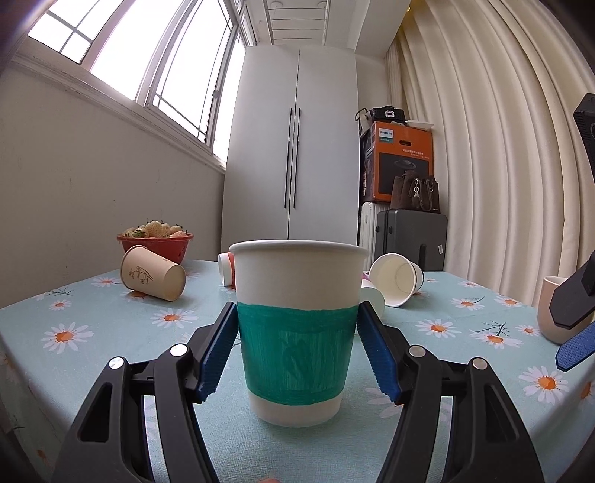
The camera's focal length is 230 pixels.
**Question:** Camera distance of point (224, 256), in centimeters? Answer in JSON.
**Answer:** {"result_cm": 35.9}

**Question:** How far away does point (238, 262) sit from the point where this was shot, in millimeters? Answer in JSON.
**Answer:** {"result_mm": 103}

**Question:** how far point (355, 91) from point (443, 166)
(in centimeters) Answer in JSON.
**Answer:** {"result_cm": 95.7}

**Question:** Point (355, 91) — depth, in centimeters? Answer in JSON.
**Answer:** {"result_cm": 152.2}

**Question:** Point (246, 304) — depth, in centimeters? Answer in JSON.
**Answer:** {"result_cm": 9.9}

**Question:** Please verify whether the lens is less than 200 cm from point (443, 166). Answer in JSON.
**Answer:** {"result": true}

